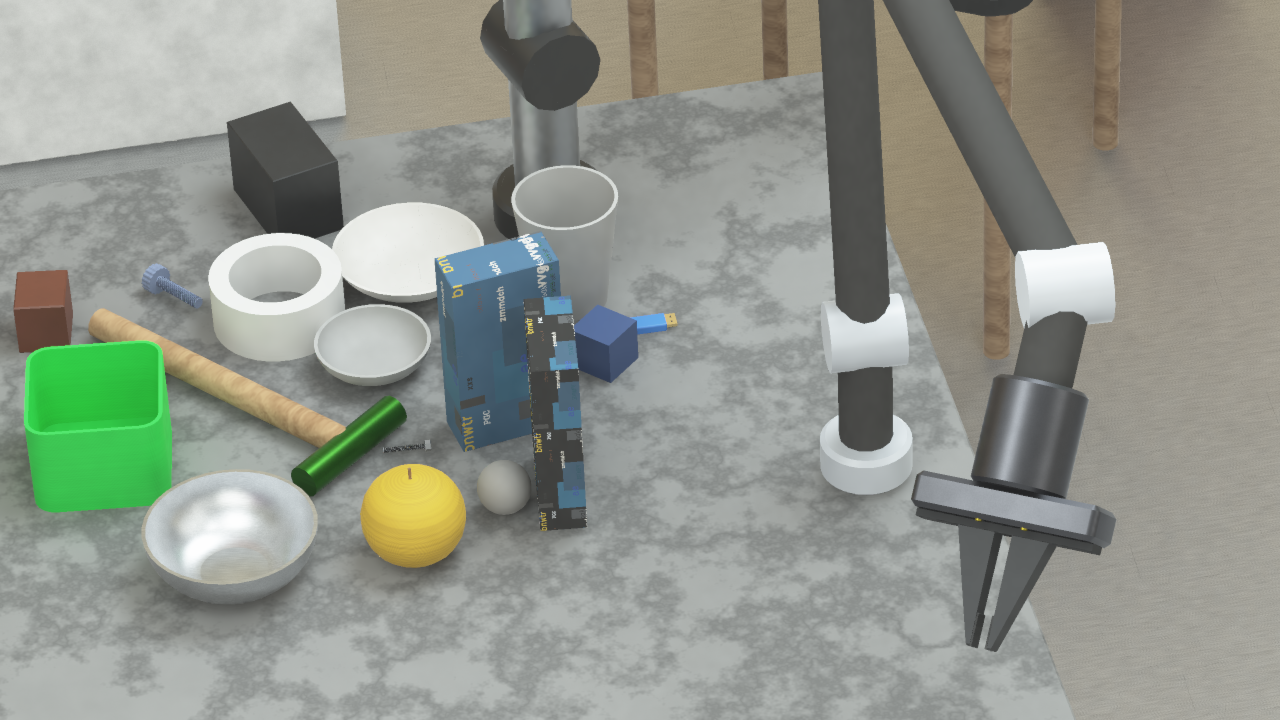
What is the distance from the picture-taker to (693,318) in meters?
4.372

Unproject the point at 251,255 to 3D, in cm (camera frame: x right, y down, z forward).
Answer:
(-31.8, -8.6, 438.9)

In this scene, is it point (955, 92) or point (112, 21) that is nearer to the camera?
point (955, 92)

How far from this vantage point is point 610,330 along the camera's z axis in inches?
169.37

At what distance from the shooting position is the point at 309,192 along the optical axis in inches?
174.92

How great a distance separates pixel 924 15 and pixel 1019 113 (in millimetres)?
2034

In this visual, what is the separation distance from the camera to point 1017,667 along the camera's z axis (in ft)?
13.219

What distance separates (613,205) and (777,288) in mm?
168

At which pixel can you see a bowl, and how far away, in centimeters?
(402, 249), 445.2 centimeters

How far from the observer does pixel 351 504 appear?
4.205 m

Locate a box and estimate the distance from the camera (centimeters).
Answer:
[285, 173], 442.6 centimeters

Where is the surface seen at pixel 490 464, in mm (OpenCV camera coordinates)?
(-117, 81, 4177)

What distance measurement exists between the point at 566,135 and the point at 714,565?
1.489ft

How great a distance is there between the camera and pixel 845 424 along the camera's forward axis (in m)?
4.171

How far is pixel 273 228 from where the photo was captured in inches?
175.57

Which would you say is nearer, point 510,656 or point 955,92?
point 955,92

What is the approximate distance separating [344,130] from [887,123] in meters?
0.596

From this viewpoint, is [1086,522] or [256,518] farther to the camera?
[256,518]

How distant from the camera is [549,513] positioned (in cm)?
416.0
